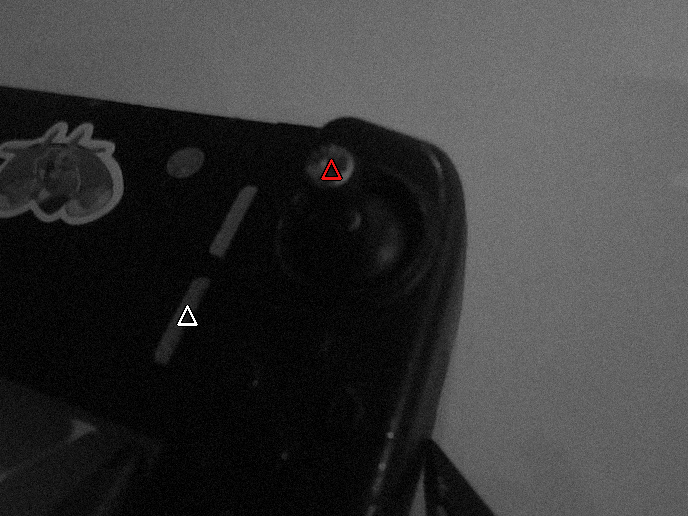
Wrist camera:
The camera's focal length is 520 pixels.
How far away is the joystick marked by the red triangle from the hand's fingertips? 5.2 centimetres
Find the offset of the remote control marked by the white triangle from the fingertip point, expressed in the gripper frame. 2.0 centimetres left / 1.5 centimetres up / 1.9 centimetres forward
